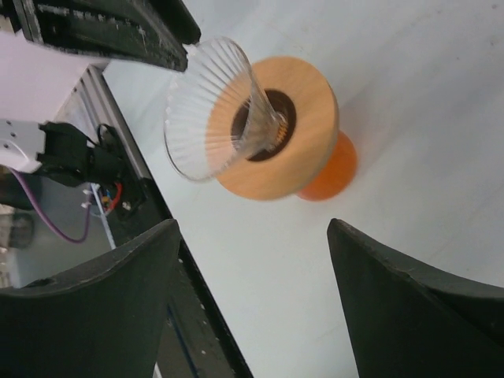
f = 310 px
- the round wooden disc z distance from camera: 23.6 centimetres
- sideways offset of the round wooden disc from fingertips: 1.7 centimetres right
